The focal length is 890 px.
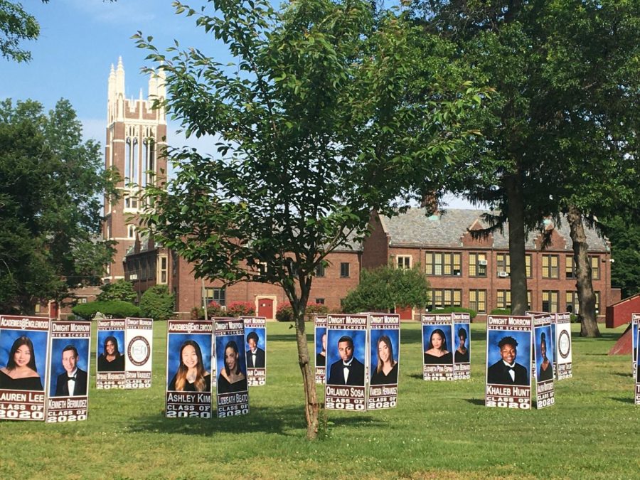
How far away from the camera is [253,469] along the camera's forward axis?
1047cm

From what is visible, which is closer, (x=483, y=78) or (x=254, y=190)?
(x=254, y=190)

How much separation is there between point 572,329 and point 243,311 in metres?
30.3

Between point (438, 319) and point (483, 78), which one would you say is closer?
point (438, 319)

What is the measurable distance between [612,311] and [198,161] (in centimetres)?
3850

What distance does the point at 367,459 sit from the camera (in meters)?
10.9

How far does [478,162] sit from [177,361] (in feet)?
70.5

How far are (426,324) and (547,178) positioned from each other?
16448 mm

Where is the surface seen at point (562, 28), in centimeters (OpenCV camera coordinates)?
(918, -804, 3394)

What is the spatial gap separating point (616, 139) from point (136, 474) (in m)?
28.4

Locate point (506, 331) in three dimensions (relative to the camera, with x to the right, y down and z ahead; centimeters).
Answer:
(341, 166, 1636)

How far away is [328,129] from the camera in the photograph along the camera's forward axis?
12.2 metres

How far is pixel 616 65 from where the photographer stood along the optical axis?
109 ft

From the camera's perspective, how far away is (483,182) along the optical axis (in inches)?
1383

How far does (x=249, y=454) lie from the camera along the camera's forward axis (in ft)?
37.2

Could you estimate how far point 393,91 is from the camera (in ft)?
40.3

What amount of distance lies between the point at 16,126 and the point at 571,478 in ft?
171

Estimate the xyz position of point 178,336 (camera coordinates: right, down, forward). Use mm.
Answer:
(-2379, 1618, 15078)

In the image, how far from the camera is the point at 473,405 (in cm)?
1667

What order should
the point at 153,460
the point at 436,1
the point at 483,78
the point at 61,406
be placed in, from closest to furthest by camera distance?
1. the point at 153,460
2. the point at 61,406
3. the point at 483,78
4. the point at 436,1

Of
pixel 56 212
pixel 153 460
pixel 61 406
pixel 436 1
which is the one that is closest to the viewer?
pixel 153 460

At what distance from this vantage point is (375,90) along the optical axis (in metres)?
12.6

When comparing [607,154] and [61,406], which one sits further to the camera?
[607,154]
